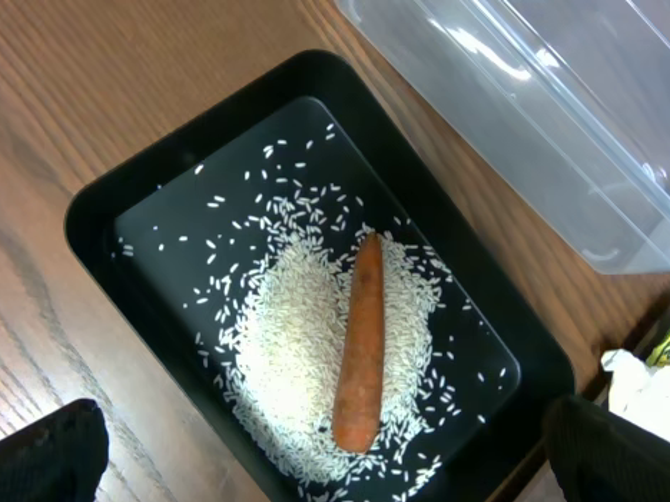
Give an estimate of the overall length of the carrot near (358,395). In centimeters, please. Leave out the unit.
12.9
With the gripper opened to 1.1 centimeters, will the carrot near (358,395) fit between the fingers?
no
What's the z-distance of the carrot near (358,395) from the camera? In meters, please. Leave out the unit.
0.263
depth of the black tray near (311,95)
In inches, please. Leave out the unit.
12.0
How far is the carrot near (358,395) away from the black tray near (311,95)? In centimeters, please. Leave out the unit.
19.1
